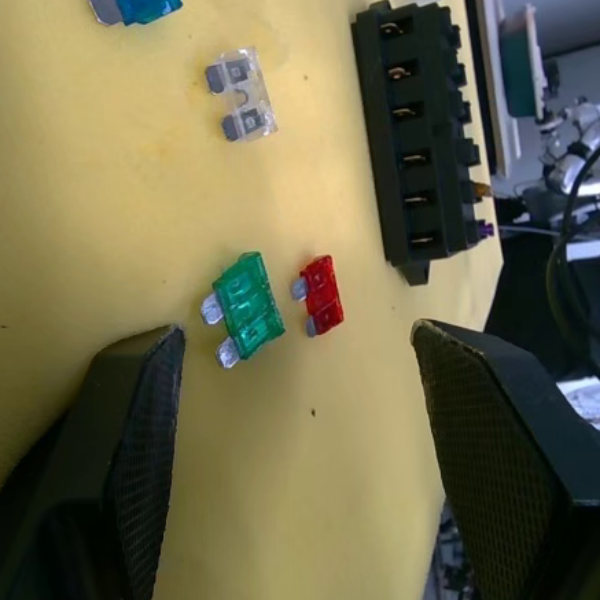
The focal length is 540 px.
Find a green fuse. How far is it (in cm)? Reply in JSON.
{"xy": [249, 305], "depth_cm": 10.8}
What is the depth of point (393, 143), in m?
0.192
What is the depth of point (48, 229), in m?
0.073
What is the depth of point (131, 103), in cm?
8.9
